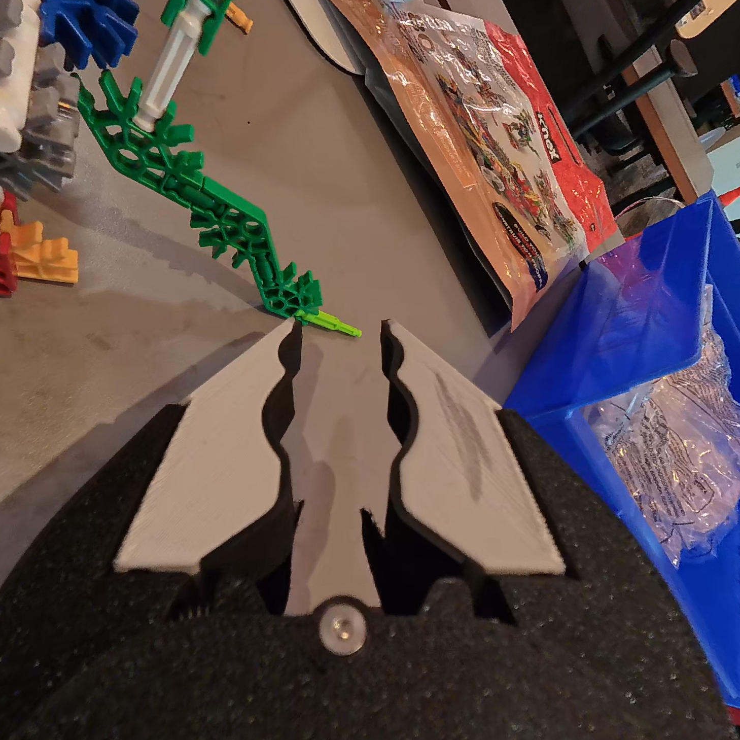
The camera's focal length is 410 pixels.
Input: Seen from the camera, which is farther off, point x=589, y=117 or the lime rod at pixel x=330, y=321?
[A] the lime rod at pixel x=330, y=321
[B] point x=589, y=117
Output: B
Input: Am I right that point x=469, y=530 is closer to the camera than point x=682, y=445, or not?
[A] Yes
[B] No
Output: A
Input: Calculate the distance from the lime rod at pixel x=330, y=321 to point x=625, y=133.
[A] 462.6 cm
[B] 235.7 cm
Output: B
Input: Could you estimate how far point x=448, y=301 is from the camera?
[A] 12.0 cm
[B] 25.5 cm
Output: B
Input: Distance between point x=469, y=530 and point x=682, y=445 please
[A] 56.4 cm
[B] 28.9 cm
Output: B
